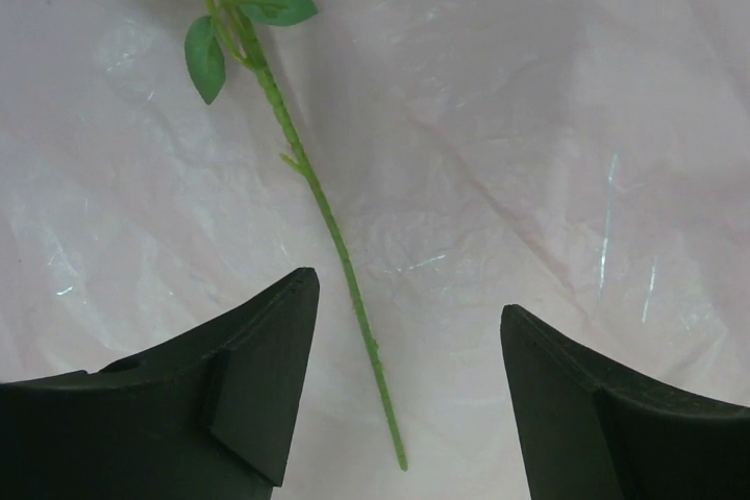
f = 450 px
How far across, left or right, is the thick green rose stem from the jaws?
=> 6.6 centimeters left.
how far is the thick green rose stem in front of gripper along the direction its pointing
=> 10.4 centimeters.
